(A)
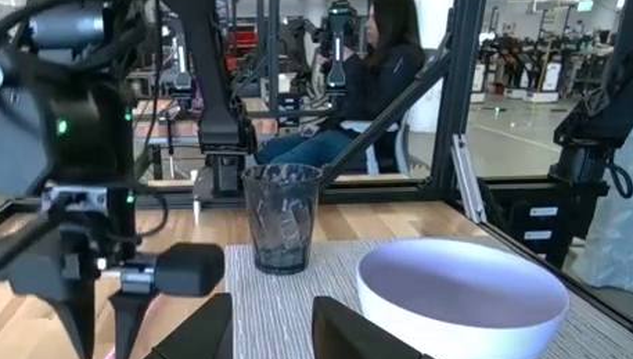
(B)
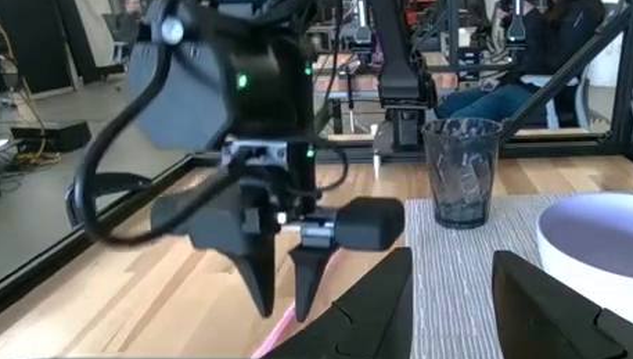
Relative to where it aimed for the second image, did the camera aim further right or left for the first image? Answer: right
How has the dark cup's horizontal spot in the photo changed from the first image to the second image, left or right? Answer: right
